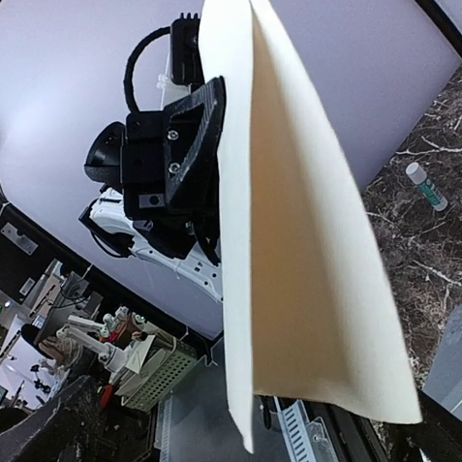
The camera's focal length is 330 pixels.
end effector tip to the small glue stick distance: 43.1 cm
